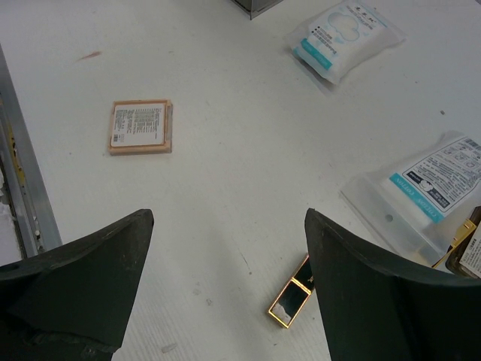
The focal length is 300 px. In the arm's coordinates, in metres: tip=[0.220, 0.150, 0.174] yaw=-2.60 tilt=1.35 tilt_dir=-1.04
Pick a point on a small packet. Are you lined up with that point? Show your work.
Small packet: at (349, 33)
Spot straight below the gripper: (224, 272)
Offset right in the image ≈ 0.152 m
Offset up in the image ≈ 0.295 m
Image right, in the arm's axes = (cos(yaw), sin(yaw)) = (cos(-2.60), sin(-2.60)) = (-0.857, -0.516)
Image up, in the arm's axes = (-sin(yaw), cos(yaw)) = (0.516, -0.857)
Move = offset right × image right + offset up × image up = 0.152 × (-0.857, -0.516) + 0.295 × (0.516, -0.857) = (0.022, -0.331) m
Goal = tip + move = (0.220, 0.150) + (0.022, -0.331) = (0.242, -0.181) m
Distance to move = √(0.022² + (-0.331)²) = 0.332 m
Lined up (within 0.02 m)? 0.332 ≥ 0.02, so no
